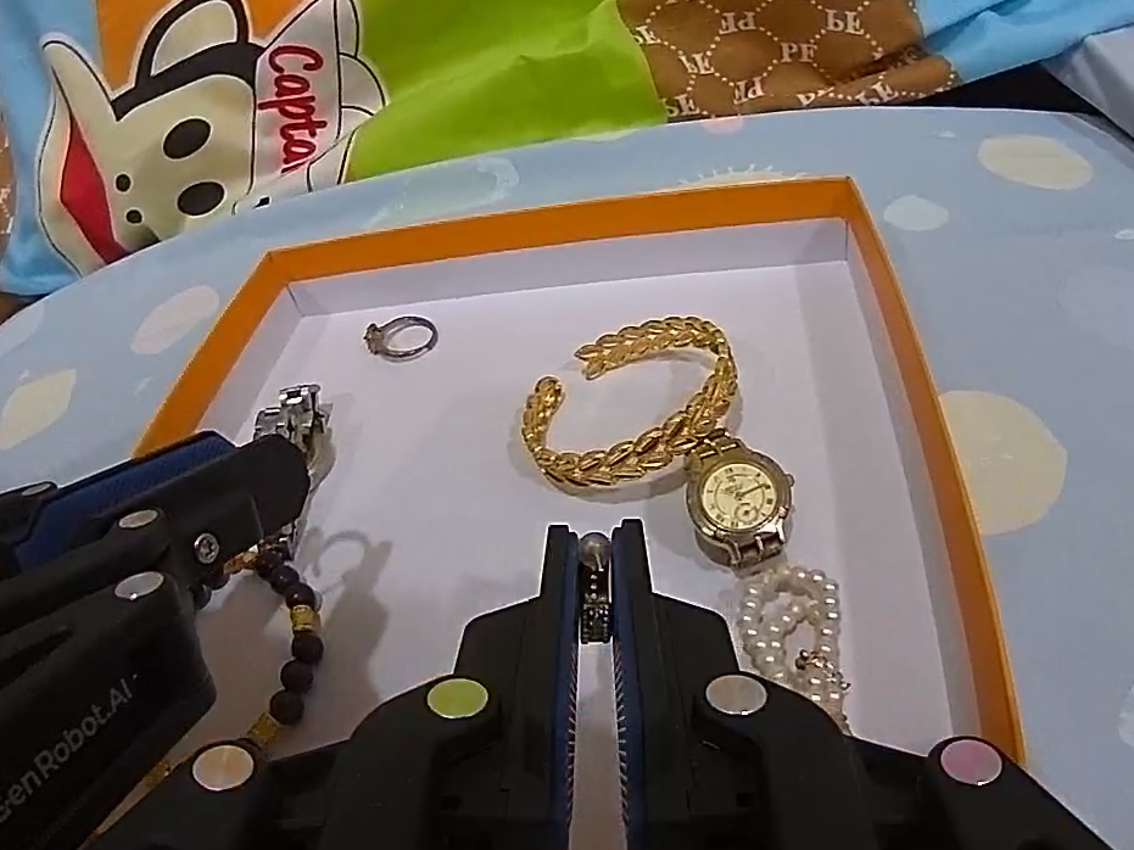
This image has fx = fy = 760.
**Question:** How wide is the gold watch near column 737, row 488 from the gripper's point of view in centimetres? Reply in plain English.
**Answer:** About 2.3 centimetres.

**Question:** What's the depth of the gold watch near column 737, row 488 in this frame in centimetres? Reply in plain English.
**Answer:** Roughly 16.0 centimetres.

